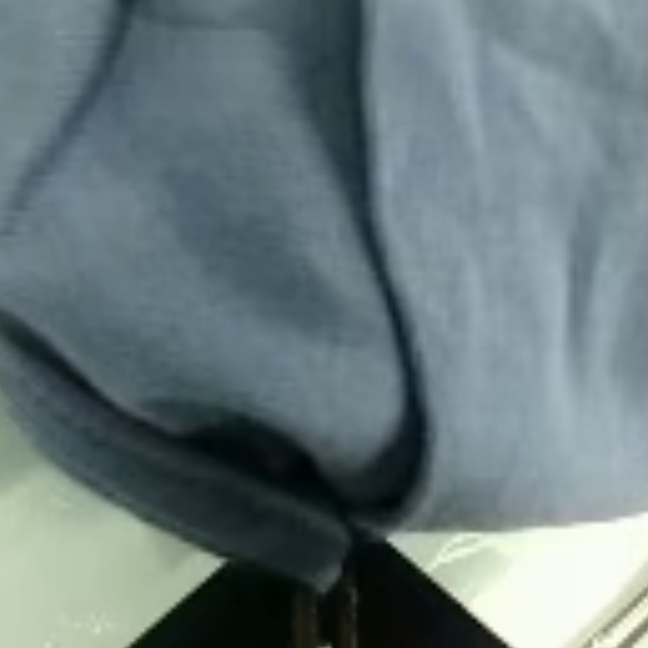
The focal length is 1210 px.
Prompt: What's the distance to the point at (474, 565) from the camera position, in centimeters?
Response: 25.6 cm.

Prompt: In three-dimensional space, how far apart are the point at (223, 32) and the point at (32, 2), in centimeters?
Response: 2.1 cm.

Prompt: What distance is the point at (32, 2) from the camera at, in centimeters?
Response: 13.0 cm.

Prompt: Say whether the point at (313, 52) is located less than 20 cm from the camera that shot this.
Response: Yes.

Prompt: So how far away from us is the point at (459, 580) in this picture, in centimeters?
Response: 25.3 cm.

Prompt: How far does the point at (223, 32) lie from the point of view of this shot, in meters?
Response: 0.139 m.

